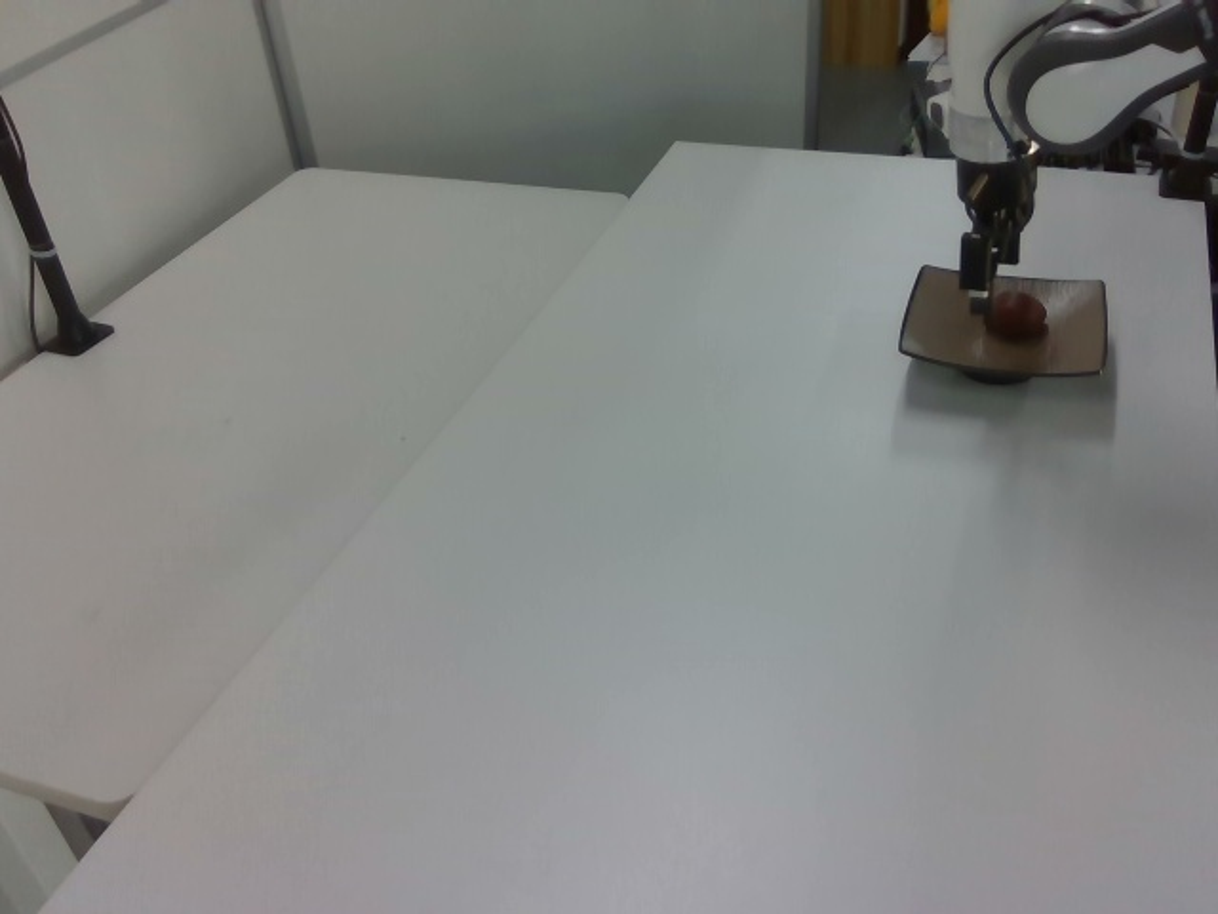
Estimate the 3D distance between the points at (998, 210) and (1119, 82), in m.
0.227
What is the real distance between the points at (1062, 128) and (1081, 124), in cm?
1.5
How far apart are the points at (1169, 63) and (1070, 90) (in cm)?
7.2
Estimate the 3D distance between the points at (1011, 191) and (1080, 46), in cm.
21.2
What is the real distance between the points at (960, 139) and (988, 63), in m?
0.086
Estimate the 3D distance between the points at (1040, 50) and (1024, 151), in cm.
14.0
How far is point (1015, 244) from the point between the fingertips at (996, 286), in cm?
5.1
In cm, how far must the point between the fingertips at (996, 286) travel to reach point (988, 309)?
5.1
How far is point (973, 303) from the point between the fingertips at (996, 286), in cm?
6.0
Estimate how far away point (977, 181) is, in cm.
112.2
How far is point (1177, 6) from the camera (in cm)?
88.1
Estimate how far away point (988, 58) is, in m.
1.027
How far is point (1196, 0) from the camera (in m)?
0.869
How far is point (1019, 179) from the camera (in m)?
1.112
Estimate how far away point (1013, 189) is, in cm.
111.8
